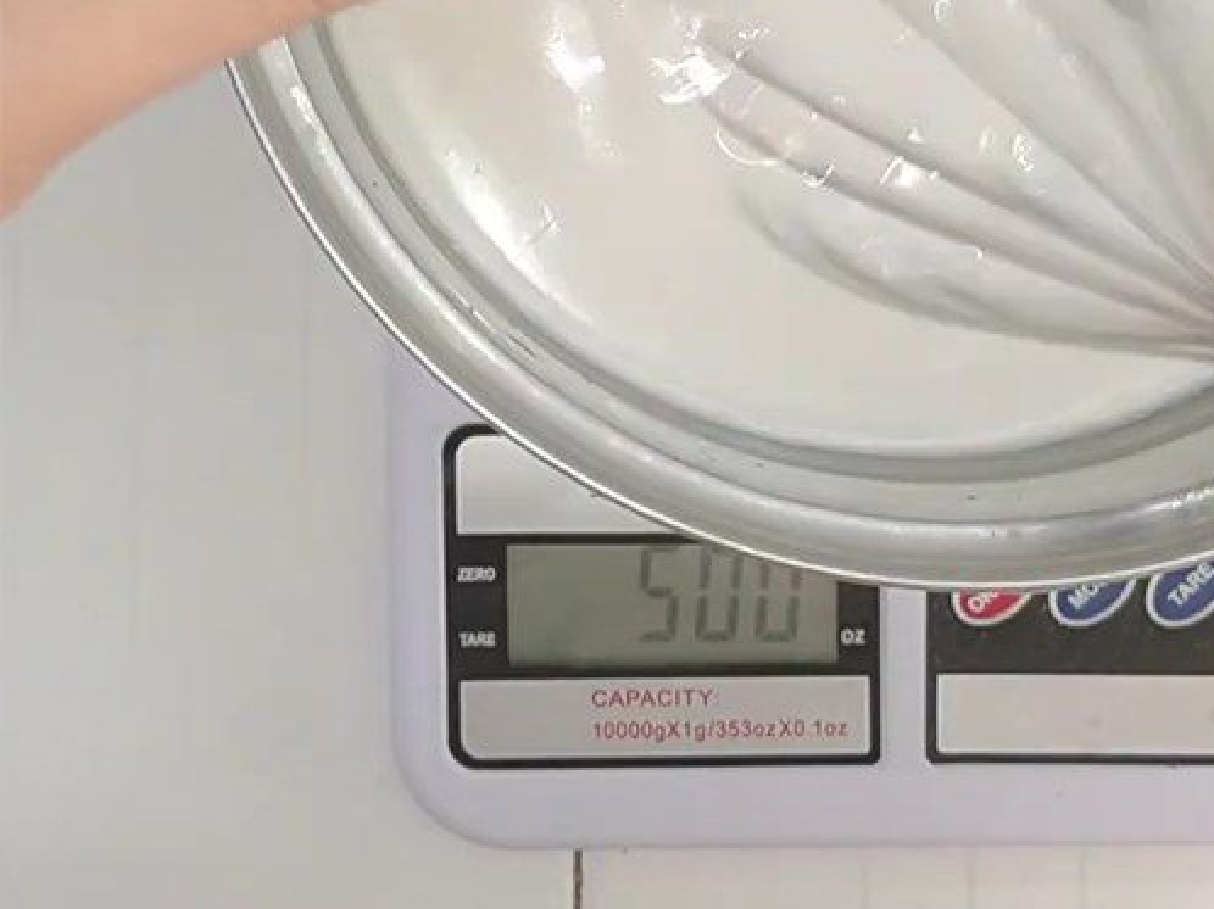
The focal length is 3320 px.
the metal whisk at column 1107, row 203 depth estimate = 54.8cm
the digital kitchen scale at column 866, row 678 range from camera = 52.7cm
the scale lcd display at column 661, row 608 camera distance = 52.5cm
the surface at column 86, row 510 camera distance = 53.0cm
the surface at column 837, row 84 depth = 54.0cm
the surface at column 937, row 227 depth from viewpoint = 54.2cm
the surface at column 937, row 227–the metal whisk at column 1107, row 203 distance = 2.9cm
